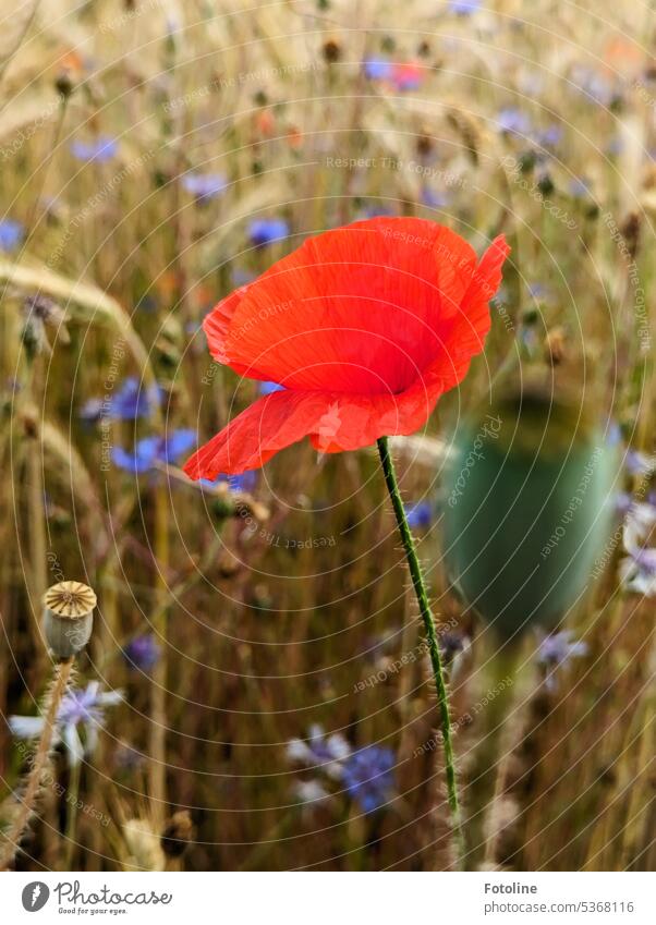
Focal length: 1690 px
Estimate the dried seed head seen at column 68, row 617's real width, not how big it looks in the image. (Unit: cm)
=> 1.1
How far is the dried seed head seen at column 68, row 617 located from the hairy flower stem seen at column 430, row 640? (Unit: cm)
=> 8.1
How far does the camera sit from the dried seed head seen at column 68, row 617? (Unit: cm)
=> 37.2
